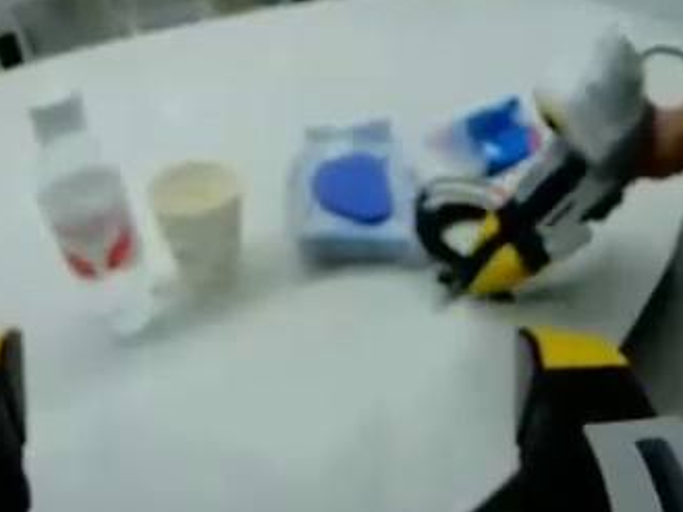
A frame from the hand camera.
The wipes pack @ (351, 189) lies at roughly 42.0 centimetres from the camera.
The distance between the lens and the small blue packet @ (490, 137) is 49.0 centimetres.
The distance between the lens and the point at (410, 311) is 32.6 centimetres.
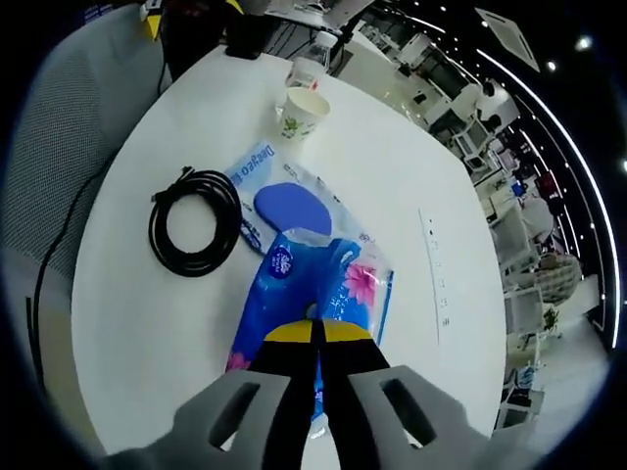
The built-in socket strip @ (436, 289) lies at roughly 35.4 centimetres from the camera.
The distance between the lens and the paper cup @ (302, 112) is 25.3 centimetres.
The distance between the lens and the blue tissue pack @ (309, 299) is 12.2 centimetres.
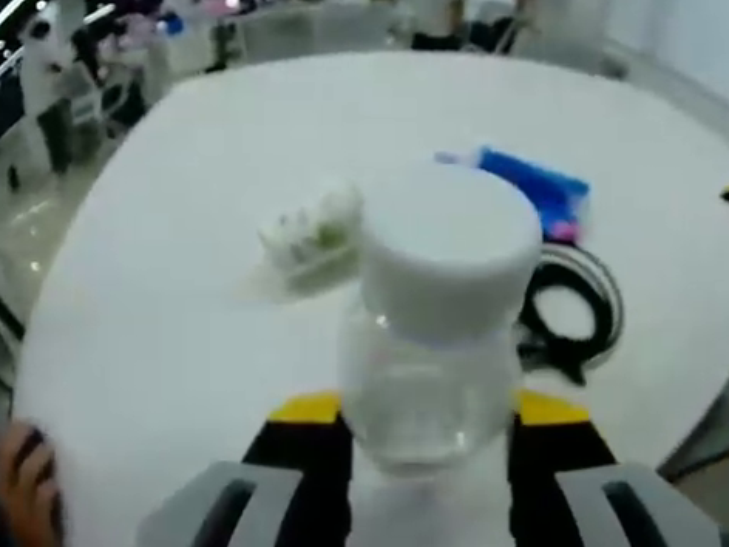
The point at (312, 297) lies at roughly 26.5 centimetres from the camera.
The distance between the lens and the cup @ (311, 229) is 24.2 centimetres.
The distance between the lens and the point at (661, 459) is 13.8 centimetres.
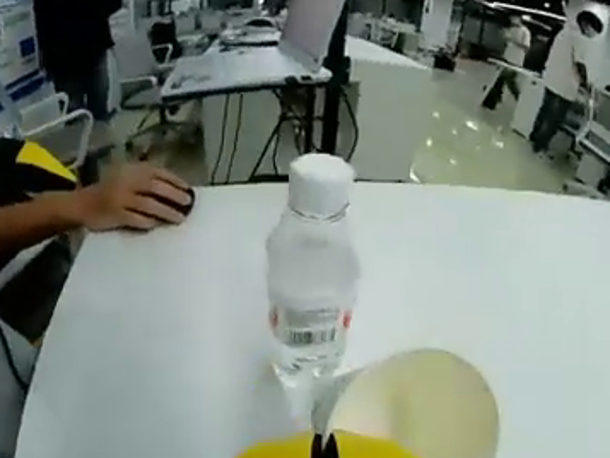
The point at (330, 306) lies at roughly 20.3 centimetres from the camera.
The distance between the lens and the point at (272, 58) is 66.1 centimetres.
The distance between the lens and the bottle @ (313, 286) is 19.8 centimetres.
